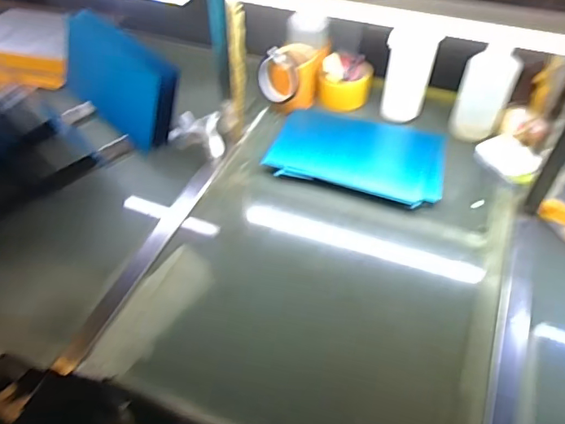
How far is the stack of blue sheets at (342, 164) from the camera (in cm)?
85.8
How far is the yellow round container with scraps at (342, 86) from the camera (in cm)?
94.0
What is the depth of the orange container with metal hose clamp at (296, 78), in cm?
92.7
